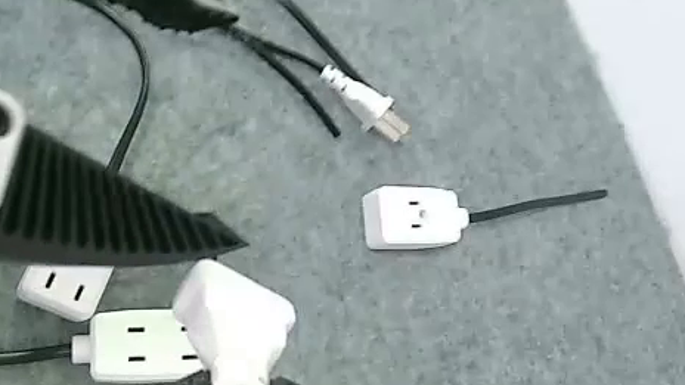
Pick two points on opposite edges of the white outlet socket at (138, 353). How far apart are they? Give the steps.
Real size ≈ 2.9 cm
Edges: (138, 310), (138, 382)
Size in the image = 382 − 310 = 72 px
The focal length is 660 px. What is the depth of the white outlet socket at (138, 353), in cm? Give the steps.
Depth = focal length × real size / size in the image = 660 × 2.9 / 72 = 26.6 cm
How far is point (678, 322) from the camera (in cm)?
44.0
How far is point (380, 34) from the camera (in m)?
0.370
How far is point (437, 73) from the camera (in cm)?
38.4
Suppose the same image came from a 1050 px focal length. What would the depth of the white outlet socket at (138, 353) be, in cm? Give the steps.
Depth = focal length × real size / size in the image = 1050 × 2.9 / 72 = 42.3 cm
